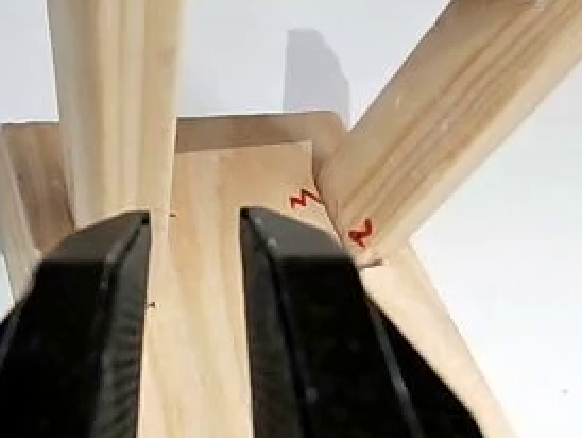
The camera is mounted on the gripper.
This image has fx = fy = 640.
1. how far is it point (192, 228) to point (549, 200)
(in millimetres)
about 206 mm
2. Would point (330, 47) be farther from the viewpoint than point (421, 249)?
yes
3. depth check: point (192, 228) vs point (502, 241), which is farther
point (502, 241)
4. What's the camera's distance to point (491, 254) (millimetres)?
about 303 mm
5. Find the distance between point (549, 200) and the camera. (in millimetres)
about 343 mm
6. Say the depth of point (258, 228). (in millimetres)
about 89 mm
